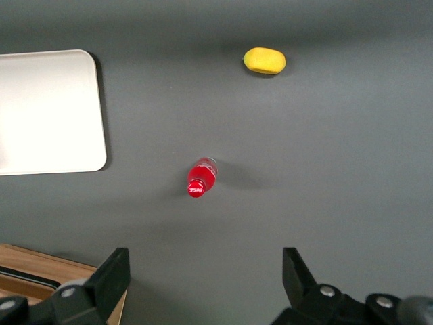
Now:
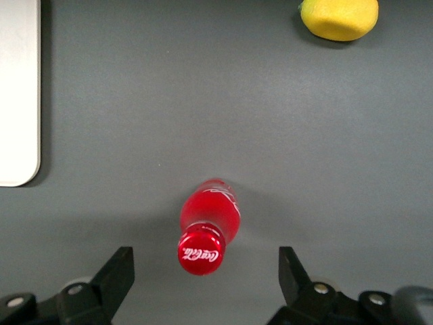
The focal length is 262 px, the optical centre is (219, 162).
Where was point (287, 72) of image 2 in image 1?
[240, 94]
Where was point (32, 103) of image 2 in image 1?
[97, 123]
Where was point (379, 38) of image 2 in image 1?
[292, 69]
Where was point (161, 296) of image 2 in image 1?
[181, 224]
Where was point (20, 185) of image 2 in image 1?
[96, 170]
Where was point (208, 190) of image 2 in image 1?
[199, 165]
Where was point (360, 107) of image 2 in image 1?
[283, 110]
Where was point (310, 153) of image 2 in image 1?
[256, 139]
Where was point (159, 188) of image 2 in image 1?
[174, 165]
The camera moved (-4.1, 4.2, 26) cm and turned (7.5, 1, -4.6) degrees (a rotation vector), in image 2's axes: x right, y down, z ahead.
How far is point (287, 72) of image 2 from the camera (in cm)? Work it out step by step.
In image 1: (240, 94)
Lens distortion: small
With the camera's turn undone = (240, 94) rotated by (-7.5, -1, 4.6) degrees = (239, 131)
Parallax in y = 131 − 72 = 59 px
Pixels from centre = 131 − 162 = -31 px
Depth = (focal length × move down − pixels from centre × move ahead) ÷ parallax = (262 × 4.2 − (-31) × 26) ÷ 59 = (1100.4 − (-806)) ÷ 59 = 1906.4 ÷ 59 = 32.3 cm
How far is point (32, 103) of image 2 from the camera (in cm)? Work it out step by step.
In image 1: (97, 123)
Lens distortion: small
With the camera's turn undone = (97, 123) rotated by (-7.5, -1, 4.6) degrees = (95, 148)
Parallax in x = 95 − 32 = 63 px
Pixels from centre = 95 − 219 = -124 px
Depth = (focal length × move right − pixels from centre × move ahead) ÷ parallax = (262 × (-4.1) − (-124) × 26) ÷ 63 = (-1074.2 − (-3224)) ÷ 63 = 2149.8 ÷ 63 = 34.1 cm
